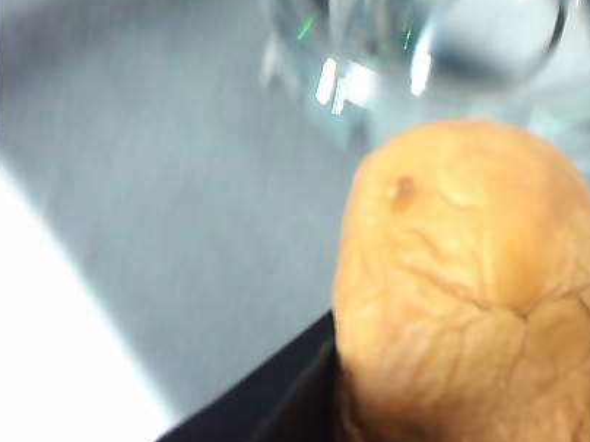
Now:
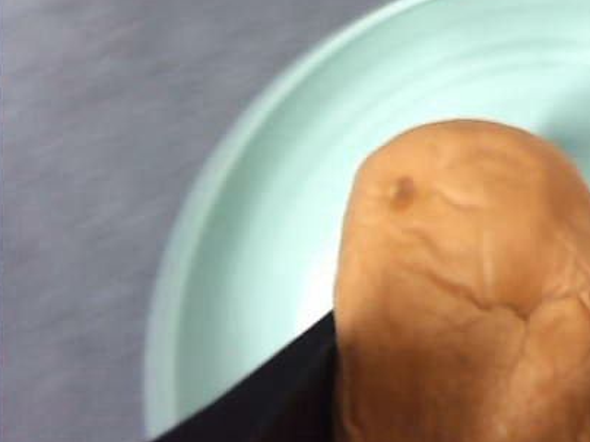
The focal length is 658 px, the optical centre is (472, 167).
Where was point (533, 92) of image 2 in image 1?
hidden
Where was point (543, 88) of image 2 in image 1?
hidden
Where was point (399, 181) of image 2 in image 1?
moved
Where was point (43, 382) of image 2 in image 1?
hidden
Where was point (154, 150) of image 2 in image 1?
hidden
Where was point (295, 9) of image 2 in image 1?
hidden
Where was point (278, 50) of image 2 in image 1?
hidden
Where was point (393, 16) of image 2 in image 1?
hidden
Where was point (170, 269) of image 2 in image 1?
hidden
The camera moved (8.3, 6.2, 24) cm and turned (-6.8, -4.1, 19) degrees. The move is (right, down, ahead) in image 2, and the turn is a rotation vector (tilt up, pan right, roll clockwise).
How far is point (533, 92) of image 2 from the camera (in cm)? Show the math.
Same point in image 1: hidden, so can't triangulate
Depth ~ 19.1 cm
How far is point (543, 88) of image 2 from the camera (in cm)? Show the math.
Same point in image 1: hidden, so can't triangulate
Depth ~ 19.0 cm
